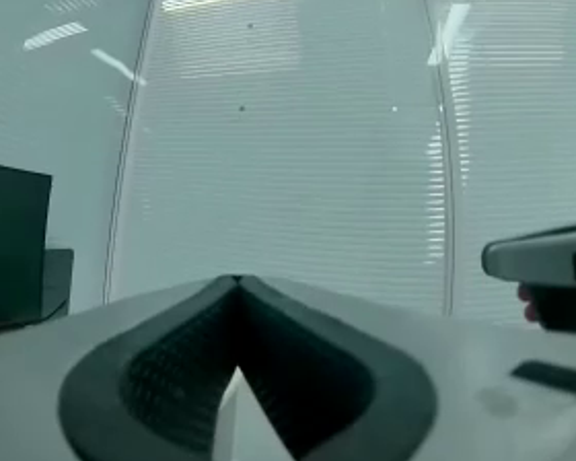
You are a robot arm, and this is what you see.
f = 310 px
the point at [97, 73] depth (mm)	864
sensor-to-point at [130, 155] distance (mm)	1092
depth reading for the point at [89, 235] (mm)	987
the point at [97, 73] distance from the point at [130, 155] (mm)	350
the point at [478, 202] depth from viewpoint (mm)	939
